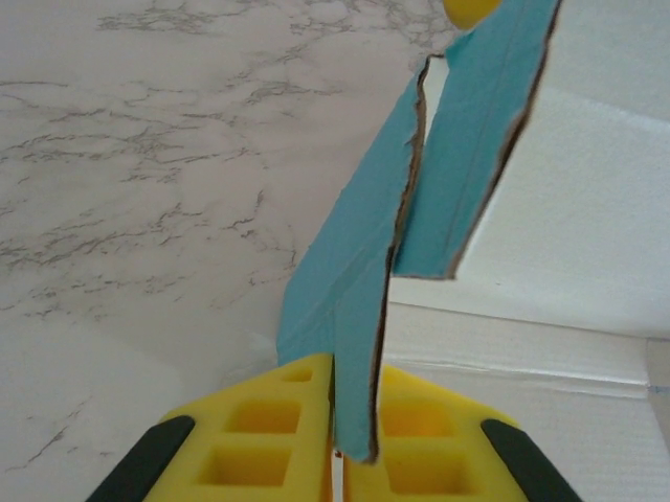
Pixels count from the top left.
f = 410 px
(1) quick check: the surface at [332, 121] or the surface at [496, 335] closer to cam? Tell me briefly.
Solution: Looks like the surface at [496, 335].
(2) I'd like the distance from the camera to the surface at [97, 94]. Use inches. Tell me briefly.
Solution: It's 8.0 inches away.
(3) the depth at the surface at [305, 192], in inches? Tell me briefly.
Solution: 8.3 inches or so.
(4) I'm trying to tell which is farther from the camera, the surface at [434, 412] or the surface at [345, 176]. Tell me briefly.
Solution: The surface at [345, 176] is more distant.
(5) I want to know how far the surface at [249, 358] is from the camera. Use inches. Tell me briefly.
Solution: I'd estimate 6.4 inches.
